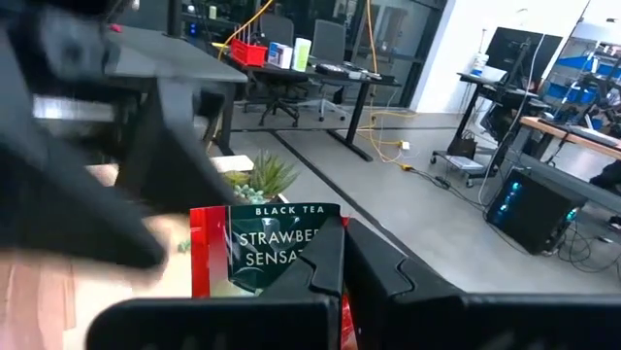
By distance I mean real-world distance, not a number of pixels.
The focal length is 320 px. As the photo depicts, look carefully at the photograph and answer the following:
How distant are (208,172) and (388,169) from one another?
3047 mm

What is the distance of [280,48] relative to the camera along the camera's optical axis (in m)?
2.165

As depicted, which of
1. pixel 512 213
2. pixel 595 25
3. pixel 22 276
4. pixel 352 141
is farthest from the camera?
pixel 595 25

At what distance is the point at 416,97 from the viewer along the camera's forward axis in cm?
537.7

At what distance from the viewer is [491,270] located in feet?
6.576

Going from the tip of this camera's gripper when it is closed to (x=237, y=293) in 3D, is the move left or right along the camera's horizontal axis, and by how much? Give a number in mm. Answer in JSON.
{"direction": "left", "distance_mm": 36}

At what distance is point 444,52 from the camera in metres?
5.098

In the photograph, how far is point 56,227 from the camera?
0.076 metres

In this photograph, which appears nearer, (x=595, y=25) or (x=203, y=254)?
(x=203, y=254)

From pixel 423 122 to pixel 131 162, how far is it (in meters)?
5.237

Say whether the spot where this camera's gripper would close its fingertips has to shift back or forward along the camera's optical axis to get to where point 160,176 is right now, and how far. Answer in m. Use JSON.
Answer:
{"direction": "forward", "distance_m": 0.018}

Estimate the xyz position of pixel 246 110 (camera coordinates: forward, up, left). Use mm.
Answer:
(3624, 744, 802)

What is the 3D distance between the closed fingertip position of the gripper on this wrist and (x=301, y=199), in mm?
2153

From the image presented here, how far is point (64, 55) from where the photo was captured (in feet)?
0.395

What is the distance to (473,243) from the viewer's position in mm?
2251

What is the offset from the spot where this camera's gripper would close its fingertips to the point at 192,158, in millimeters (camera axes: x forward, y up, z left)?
(10, 25, 58)

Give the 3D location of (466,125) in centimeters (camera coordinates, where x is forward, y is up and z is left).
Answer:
(351.2, 55.0, -167.9)

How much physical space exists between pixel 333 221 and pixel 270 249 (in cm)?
2.3

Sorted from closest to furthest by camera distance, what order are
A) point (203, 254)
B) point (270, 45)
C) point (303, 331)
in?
1. point (303, 331)
2. point (203, 254)
3. point (270, 45)

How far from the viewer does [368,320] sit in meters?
0.072

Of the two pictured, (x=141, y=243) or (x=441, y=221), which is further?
(x=441, y=221)

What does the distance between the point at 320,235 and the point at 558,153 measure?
139.55 inches

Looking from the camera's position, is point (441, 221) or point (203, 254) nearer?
point (203, 254)

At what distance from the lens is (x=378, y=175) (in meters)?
2.910

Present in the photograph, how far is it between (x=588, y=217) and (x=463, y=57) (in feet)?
11.050

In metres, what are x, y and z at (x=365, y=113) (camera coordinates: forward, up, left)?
(4.617, 0.904, -0.716)

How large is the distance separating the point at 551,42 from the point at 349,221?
10.982 ft
